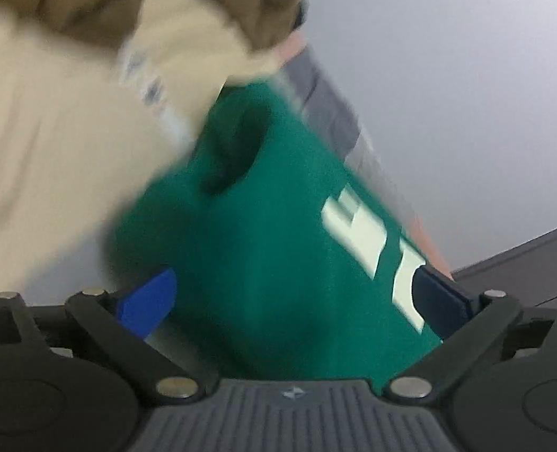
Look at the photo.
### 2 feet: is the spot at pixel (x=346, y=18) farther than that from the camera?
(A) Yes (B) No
A

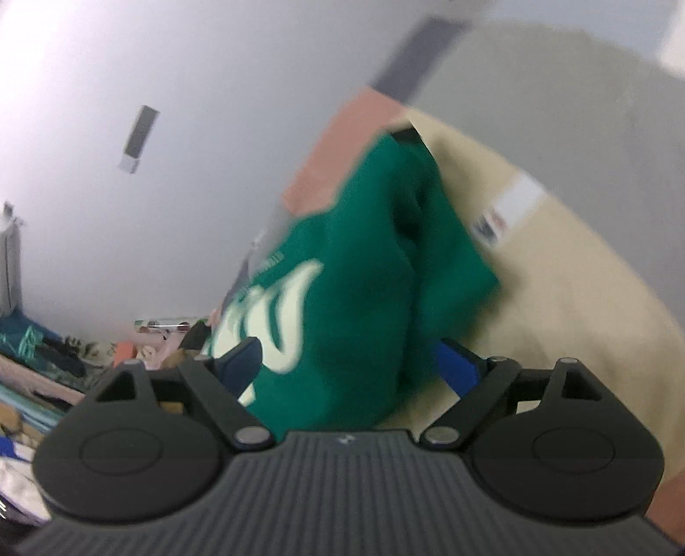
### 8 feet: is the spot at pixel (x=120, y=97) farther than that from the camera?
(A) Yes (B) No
B

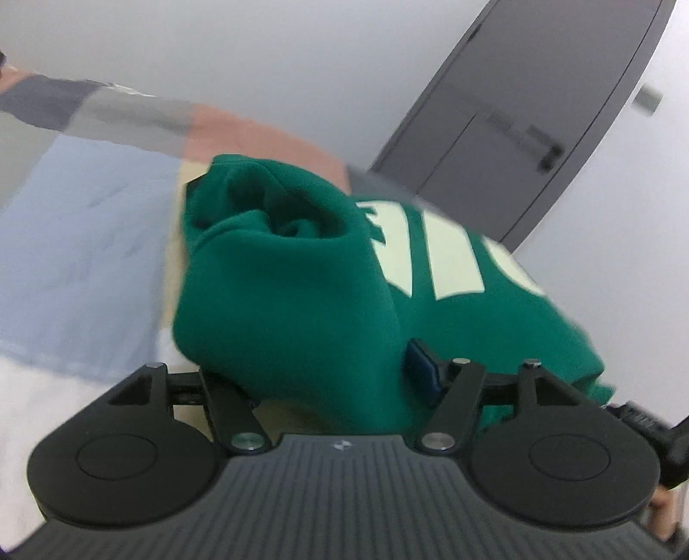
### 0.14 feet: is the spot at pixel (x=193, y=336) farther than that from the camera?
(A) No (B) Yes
B

